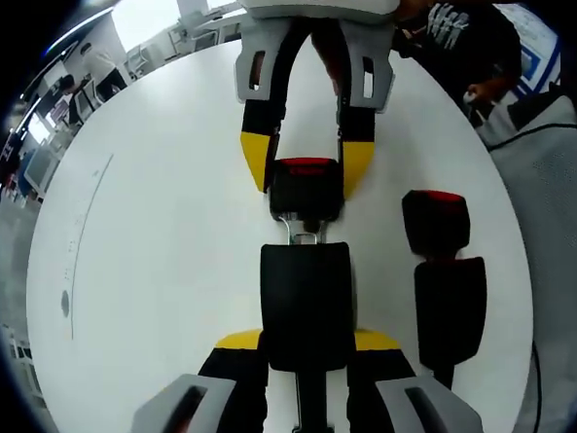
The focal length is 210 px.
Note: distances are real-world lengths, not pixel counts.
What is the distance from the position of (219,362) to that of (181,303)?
0.076m

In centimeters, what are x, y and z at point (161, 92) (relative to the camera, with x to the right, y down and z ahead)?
(-23.8, -22.9, 27.6)

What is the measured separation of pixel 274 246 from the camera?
0.352 ft

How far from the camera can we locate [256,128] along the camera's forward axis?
127mm

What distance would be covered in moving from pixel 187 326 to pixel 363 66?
203mm

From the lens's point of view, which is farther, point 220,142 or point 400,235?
point 220,142

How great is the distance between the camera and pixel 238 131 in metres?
0.188

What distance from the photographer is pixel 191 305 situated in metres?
0.123

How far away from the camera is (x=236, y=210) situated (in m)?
0.150

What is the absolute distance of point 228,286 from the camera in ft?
0.416

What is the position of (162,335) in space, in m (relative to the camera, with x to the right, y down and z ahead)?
(-0.096, 0.085, 0.114)

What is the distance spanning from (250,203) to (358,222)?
7.9 cm

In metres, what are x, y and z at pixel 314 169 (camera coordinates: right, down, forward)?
(0.017, -0.032, 0.136)

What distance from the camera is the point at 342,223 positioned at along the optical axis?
0.138 m

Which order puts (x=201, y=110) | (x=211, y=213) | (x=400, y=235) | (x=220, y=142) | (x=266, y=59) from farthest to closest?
1. (x=201, y=110)
2. (x=220, y=142)
3. (x=211, y=213)
4. (x=400, y=235)
5. (x=266, y=59)

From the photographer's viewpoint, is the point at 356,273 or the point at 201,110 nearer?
the point at 356,273

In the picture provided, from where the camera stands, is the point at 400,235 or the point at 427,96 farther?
the point at 427,96

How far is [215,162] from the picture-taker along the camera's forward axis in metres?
0.173

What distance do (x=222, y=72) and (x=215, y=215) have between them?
0.881ft

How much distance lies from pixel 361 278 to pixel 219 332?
9.9cm

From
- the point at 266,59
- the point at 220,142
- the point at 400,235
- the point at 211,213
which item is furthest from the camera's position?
the point at 220,142

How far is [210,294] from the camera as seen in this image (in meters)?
0.125

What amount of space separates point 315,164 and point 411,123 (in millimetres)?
139
